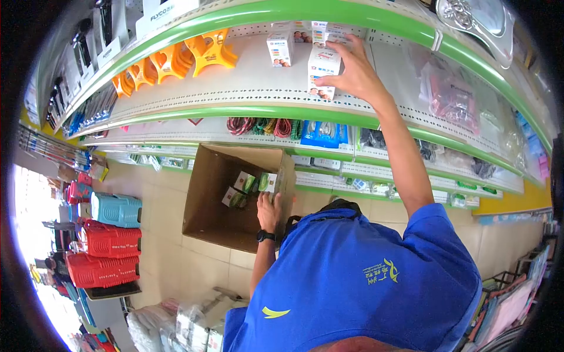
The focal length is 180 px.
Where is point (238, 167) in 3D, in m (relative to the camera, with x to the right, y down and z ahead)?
(-0.301, -0.075, 1.039)

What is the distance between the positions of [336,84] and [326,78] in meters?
0.026

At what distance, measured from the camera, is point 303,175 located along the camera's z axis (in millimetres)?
1472

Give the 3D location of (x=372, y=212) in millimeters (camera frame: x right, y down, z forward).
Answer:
(807, 312, 1605)

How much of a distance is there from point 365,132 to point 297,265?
1.926 feet

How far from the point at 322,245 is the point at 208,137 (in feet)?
2.454

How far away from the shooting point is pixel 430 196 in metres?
0.299

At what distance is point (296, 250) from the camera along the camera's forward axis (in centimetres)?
37.8

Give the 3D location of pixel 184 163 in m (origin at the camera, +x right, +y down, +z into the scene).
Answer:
(-1.165, -0.190, 1.774)

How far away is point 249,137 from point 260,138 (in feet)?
0.180

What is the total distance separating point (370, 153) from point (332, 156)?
17.2 cm

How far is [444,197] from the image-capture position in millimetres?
1408

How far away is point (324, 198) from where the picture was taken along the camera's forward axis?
165.8 cm

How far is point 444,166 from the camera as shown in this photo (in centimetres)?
69.0

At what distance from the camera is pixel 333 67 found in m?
0.289

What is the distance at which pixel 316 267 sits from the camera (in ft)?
0.885

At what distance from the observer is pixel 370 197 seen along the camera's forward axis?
1548 millimetres
